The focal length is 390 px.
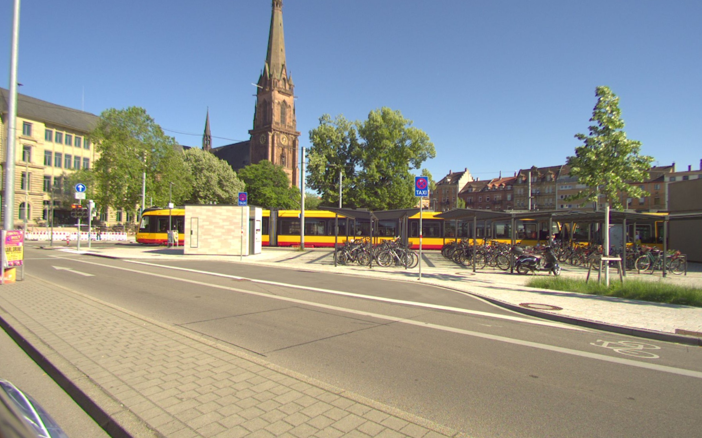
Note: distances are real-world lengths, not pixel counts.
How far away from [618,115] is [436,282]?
6977 millimetres

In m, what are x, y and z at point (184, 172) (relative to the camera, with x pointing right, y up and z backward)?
(-28.04, 7.71, -65.76)

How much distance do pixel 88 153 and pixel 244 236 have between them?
2807 inches

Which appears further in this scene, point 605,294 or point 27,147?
point 27,147

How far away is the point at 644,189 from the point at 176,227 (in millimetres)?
33169

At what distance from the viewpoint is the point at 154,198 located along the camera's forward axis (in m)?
62.8

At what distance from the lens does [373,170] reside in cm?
5744

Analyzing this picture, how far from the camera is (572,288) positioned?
1129 centimetres

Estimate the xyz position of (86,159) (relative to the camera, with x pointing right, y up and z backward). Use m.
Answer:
(-51.34, 11.22, -75.28)

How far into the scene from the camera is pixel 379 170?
6217 cm

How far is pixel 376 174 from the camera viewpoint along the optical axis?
59158 millimetres

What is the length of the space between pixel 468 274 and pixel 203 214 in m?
14.9

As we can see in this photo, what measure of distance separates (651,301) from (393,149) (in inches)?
2062

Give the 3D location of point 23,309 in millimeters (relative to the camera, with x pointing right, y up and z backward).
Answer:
(-5365, -1452, -6350)

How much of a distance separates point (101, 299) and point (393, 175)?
54.0 m

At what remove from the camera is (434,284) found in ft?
36.9

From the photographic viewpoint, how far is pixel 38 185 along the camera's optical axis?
66.0 meters

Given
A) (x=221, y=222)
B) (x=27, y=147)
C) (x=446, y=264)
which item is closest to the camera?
(x=446, y=264)

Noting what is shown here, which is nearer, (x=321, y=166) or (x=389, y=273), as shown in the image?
(x=389, y=273)

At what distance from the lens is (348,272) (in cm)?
1442

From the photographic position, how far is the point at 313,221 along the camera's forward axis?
33338mm

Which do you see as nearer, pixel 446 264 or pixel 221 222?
pixel 446 264

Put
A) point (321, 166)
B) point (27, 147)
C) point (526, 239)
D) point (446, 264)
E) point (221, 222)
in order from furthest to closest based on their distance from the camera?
point (27, 147) > point (321, 166) > point (526, 239) > point (221, 222) > point (446, 264)
